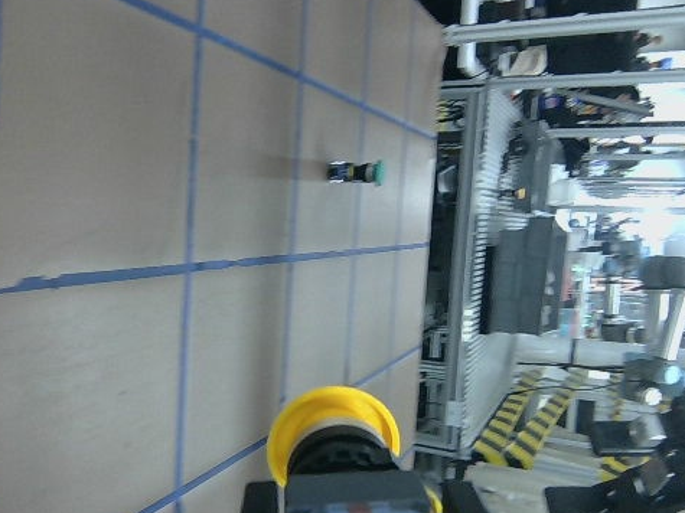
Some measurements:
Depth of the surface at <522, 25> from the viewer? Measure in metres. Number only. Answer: 1.461
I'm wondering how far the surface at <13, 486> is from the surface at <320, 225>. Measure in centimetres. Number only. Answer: 59.5
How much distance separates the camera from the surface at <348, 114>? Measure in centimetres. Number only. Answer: 106.7
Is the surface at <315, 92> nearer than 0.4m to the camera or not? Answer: no
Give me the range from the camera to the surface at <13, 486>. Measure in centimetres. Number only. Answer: 49.2
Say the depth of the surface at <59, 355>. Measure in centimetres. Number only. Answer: 53.0
